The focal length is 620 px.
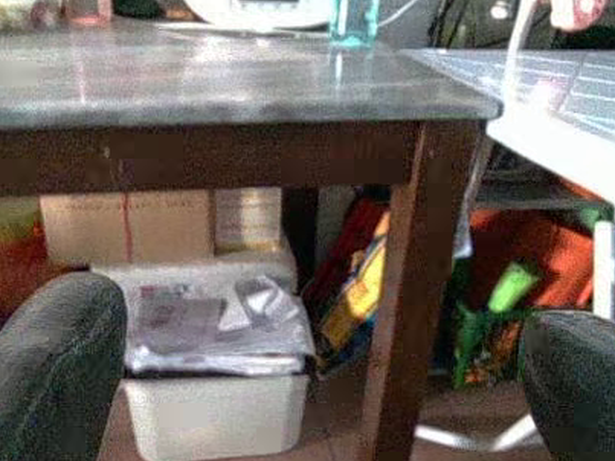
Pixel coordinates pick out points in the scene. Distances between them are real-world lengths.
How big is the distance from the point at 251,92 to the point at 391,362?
380 millimetres

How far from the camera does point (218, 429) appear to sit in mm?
1033

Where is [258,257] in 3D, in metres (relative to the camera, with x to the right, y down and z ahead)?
(-0.093, 0.051, 1.161)

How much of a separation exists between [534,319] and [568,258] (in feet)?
3.644

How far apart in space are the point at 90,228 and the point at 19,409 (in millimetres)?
1074

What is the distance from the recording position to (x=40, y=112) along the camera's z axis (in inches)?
21.20

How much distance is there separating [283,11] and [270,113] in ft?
1.299

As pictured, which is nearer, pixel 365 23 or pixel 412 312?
pixel 412 312

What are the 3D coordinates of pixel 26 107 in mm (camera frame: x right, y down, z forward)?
(-246, -107, 539)

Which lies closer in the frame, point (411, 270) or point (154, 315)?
point (411, 270)

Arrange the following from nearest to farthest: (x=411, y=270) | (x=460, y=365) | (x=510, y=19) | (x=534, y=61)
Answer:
(x=411, y=270) < (x=534, y=61) < (x=510, y=19) < (x=460, y=365)

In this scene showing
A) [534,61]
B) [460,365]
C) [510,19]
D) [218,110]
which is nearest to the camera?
[218,110]

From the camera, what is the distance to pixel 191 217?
1122 millimetres

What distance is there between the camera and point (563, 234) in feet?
3.717

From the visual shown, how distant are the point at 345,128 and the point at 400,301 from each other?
23.2cm

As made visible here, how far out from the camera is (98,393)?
8.7 cm

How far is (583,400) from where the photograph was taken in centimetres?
8.3

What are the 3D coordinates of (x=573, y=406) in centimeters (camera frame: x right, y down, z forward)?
(3.7, 2.5, 8.6)

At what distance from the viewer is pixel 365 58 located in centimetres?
81.6

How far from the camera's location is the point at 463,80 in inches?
29.00

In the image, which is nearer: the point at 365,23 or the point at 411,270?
the point at 411,270

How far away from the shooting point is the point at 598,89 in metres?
0.725

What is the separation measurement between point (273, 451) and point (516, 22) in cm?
83.1
